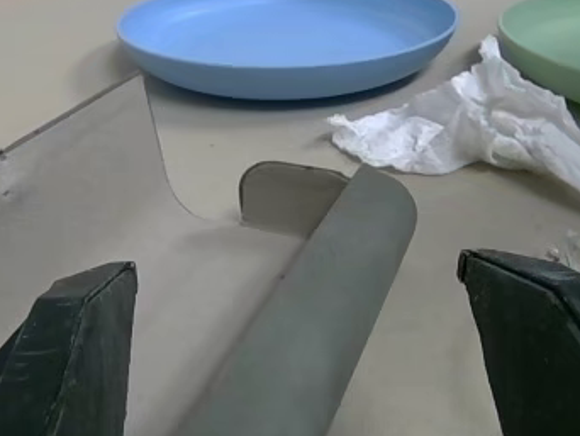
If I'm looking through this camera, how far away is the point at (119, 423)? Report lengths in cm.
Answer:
9.5 cm.
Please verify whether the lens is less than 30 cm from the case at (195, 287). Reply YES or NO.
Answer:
YES
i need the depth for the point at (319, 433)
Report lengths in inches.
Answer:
The camera is 5.1 in from the point at (319, 433).
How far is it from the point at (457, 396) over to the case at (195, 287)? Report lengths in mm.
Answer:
Looks like 79 mm.
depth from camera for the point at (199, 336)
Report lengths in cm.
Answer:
It's 18.2 cm away.
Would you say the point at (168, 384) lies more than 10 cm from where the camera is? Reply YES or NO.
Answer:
YES
